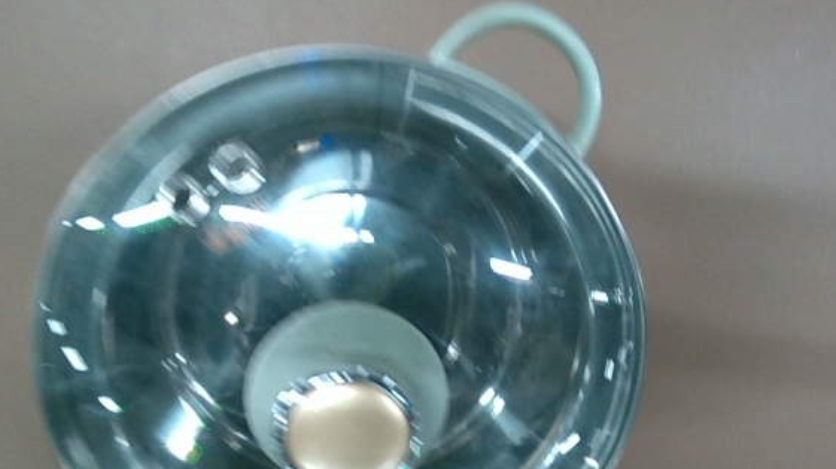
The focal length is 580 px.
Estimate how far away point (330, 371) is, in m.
0.182
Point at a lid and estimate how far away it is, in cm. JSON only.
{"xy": [342, 329], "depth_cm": 19.3}
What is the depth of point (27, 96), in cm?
32.0
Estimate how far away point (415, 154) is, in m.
0.217
